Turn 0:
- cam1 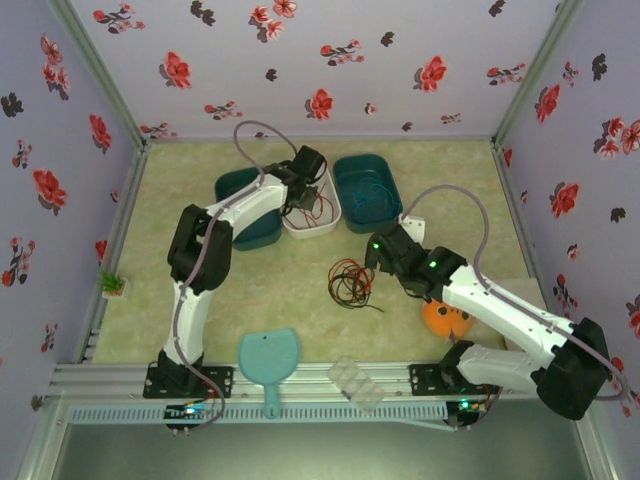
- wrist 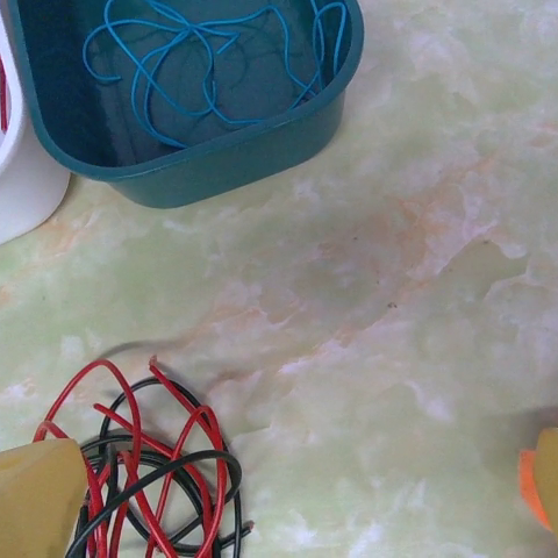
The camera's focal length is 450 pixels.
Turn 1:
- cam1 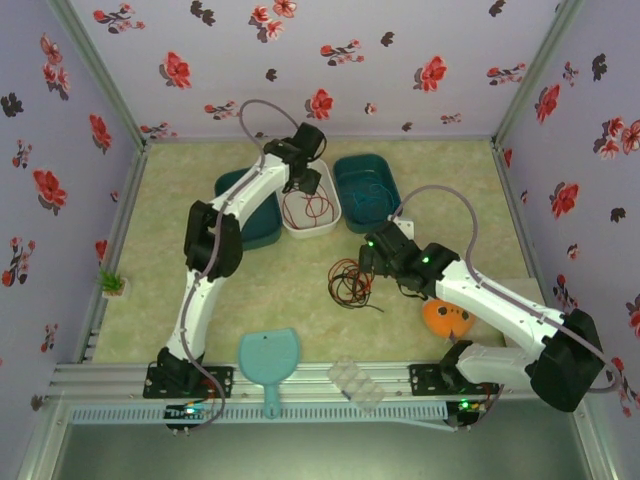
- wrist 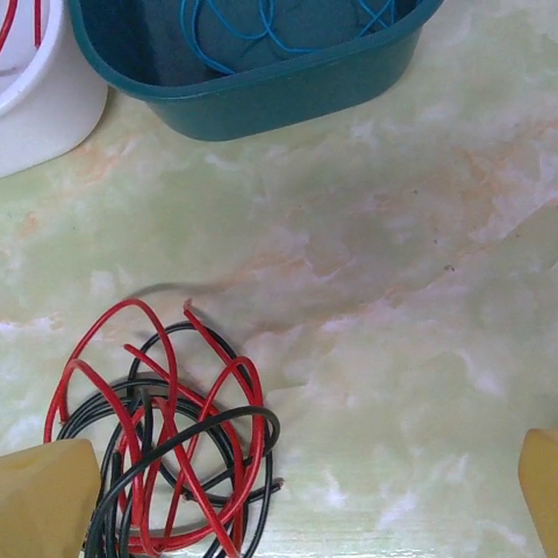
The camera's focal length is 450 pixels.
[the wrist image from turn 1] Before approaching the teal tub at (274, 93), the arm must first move 0.013 meters left and 0.063 meters up.
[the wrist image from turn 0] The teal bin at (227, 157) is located 0.158 meters from the end effector's fingertips.
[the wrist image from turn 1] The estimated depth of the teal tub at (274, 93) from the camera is 0.194 meters.
